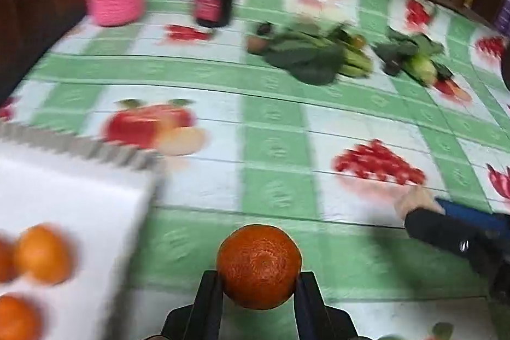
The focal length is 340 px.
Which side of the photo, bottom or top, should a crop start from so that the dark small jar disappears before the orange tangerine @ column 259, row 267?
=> Top.
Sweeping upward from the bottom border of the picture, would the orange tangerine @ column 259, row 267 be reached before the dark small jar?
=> Yes.
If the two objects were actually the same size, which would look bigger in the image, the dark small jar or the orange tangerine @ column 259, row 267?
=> The orange tangerine.
